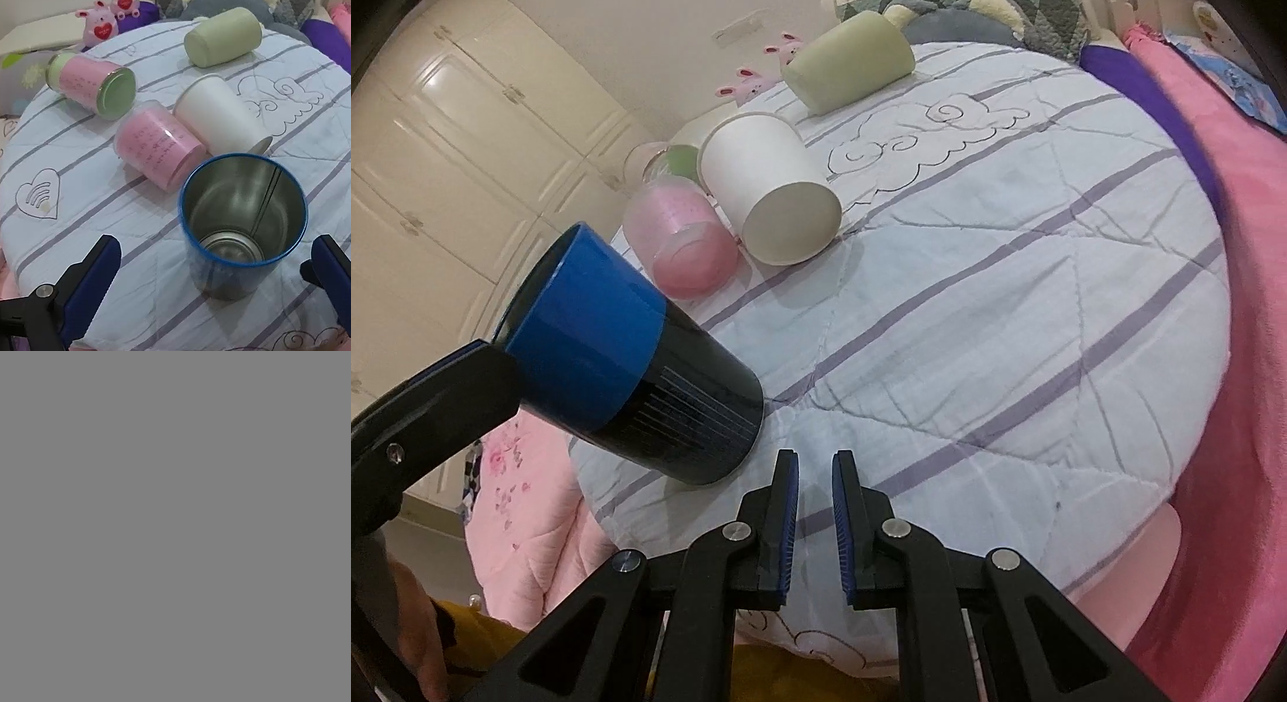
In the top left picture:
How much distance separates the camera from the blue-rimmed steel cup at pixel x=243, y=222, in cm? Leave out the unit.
17.3
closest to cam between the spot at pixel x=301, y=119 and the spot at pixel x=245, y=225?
spot at pixel x=245, y=225
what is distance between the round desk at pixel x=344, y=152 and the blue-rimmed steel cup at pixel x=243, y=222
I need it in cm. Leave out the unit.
18.2
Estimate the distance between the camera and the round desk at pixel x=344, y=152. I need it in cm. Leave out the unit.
25.4
